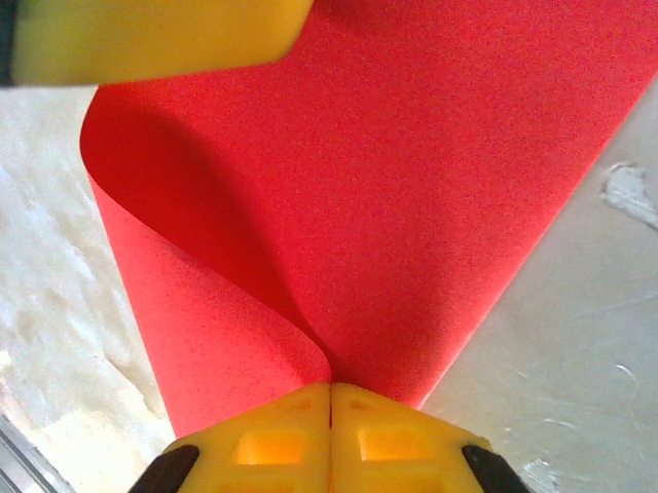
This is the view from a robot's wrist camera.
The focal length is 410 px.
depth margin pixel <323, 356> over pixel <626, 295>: 0.03 meters
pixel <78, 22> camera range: 0.03 meters
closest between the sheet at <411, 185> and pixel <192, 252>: the sheet at <411, 185>
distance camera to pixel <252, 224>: 0.09 meters
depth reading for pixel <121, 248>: 0.12 meters
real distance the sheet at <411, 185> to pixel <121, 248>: 0.09 meters
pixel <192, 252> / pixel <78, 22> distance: 0.07 meters
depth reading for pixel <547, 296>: 0.07 meters
